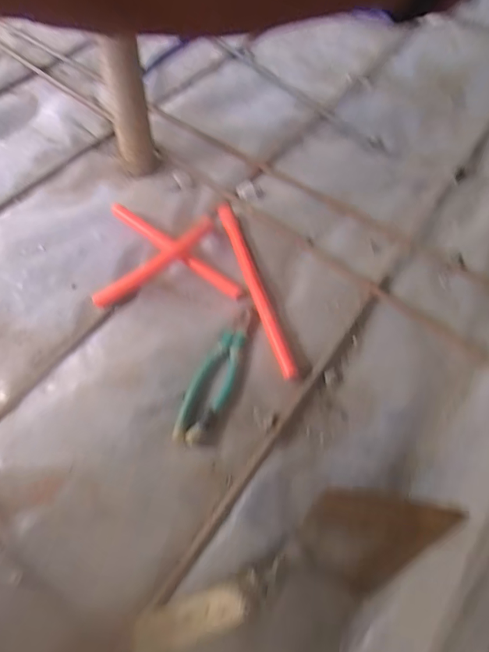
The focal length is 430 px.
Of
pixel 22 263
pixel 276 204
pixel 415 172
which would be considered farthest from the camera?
pixel 415 172

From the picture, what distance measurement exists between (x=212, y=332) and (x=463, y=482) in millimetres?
370

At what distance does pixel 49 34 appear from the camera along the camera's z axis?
1.020 meters

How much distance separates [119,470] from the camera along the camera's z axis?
50.6 cm

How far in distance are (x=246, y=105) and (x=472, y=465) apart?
0.778 m

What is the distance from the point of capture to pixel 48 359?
59.9 cm

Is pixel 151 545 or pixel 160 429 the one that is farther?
pixel 160 429

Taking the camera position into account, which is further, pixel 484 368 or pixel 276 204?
pixel 276 204

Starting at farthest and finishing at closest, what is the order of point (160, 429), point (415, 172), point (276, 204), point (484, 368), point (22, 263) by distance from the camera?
point (415, 172)
point (276, 204)
point (22, 263)
point (484, 368)
point (160, 429)

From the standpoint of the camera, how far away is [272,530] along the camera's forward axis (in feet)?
1.552

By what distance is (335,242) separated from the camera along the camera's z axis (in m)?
0.723

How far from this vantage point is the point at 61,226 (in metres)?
0.714

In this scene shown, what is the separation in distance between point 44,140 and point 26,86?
229 mm

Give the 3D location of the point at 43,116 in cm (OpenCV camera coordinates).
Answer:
(-41.8, -43.5, 90.2)

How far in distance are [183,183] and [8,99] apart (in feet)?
1.534

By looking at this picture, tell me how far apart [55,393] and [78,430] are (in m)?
0.068

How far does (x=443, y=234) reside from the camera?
749 millimetres

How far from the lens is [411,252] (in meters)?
0.732

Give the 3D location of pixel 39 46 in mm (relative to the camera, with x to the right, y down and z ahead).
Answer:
(-493, -670, 1041)

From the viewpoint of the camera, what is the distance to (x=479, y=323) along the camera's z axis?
0.658 metres

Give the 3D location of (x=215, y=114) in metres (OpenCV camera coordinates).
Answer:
(-0.063, -0.460, 0.942)

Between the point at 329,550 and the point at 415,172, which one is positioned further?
the point at 415,172

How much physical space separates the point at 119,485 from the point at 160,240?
0.367 meters
